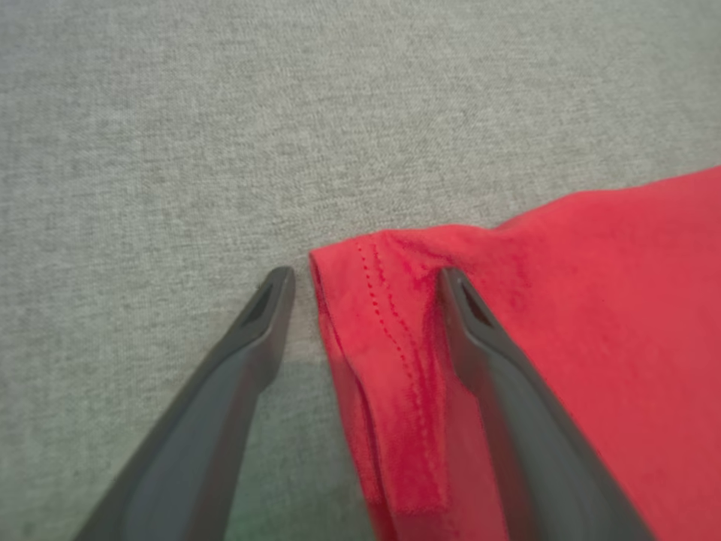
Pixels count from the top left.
the point at (165, 340)/the point at (647, 37) closer to camera	The point at (165, 340)
camera proximity the point at (595, 183) vs the point at (56, 427)	The point at (56, 427)
the point at (431, 325) observed depth	10 centimeters
estimated depth of the point at (677, 517)	9 centimeters
distance from the point at (165, 340) to the point at (56, 427)	3 centimeters
camera depth of the point at (166, 267)	9 centimeters
